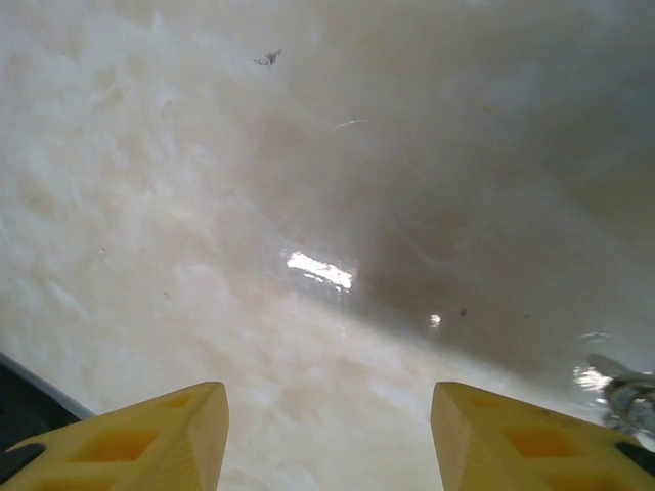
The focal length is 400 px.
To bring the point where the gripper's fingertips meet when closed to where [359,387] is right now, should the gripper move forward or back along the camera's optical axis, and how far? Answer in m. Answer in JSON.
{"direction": "forward", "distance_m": 0.040}

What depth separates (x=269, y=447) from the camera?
6.15 inches

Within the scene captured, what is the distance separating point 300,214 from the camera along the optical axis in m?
0.13

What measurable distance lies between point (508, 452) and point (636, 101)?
0.265 ft

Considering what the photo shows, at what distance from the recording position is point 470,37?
0.10m

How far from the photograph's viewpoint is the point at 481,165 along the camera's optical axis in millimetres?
104

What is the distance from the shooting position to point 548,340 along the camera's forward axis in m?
0.11

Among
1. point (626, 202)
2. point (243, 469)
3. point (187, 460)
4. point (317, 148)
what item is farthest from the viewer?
point (243, 469)

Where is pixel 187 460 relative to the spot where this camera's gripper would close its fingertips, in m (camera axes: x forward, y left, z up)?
(-0.023, 0.025, -0.002)

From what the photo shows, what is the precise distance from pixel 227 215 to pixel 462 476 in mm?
103

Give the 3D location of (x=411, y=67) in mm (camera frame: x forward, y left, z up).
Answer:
(105, -22, 48)

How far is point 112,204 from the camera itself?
0.526ft

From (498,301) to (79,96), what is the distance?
167 millimetres

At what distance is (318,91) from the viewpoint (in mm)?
117

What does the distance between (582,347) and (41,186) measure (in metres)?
0.21

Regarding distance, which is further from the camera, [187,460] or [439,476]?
[439,476]

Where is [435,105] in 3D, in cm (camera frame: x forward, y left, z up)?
(10.5, -2.8, 3.8)

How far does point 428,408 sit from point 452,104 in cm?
9.0

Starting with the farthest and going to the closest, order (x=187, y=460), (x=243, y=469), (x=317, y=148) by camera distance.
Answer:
(x=243, y=469) > (x=317, y=148) > (x=187, y=460)

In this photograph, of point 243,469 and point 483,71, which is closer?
point 483,71

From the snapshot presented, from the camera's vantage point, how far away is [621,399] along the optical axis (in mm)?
103

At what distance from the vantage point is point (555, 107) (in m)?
0.10

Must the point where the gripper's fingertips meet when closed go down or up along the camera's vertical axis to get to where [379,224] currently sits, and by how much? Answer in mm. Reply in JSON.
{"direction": "up", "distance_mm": 43}

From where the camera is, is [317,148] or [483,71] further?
[317,148]

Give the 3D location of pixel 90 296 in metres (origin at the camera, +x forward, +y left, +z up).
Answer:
(0.179, 0.106, -0.021)

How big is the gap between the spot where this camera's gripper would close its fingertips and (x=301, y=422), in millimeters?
62

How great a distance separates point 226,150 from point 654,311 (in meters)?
0.13
